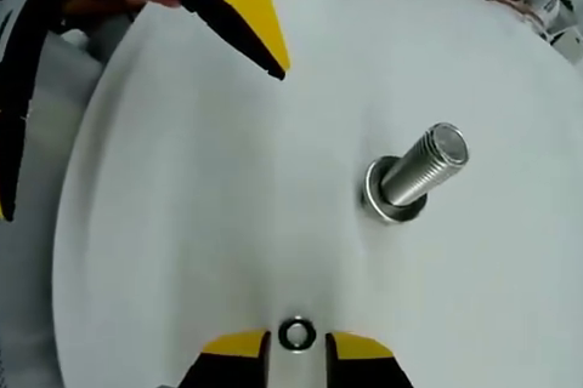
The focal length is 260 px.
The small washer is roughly 19 mm across.
